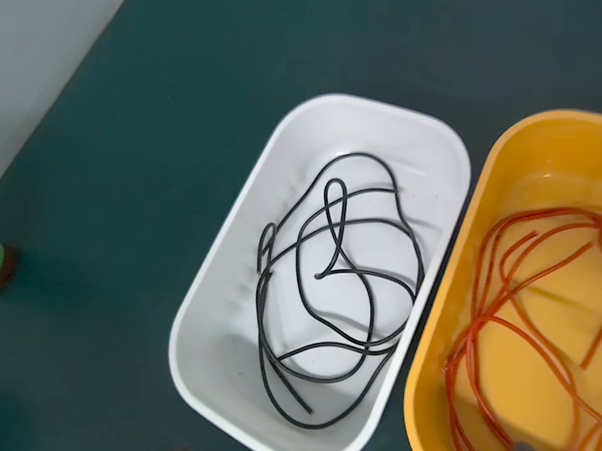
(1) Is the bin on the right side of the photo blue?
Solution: No, it's yellow.
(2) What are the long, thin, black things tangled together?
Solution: Black wires or cables
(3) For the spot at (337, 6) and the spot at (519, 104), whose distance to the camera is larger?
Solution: The spot at (337, 6)
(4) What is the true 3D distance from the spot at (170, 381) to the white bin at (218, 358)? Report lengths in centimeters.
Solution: 6.6 centimeters
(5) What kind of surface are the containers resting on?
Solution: They are on a flat, dark green surface.
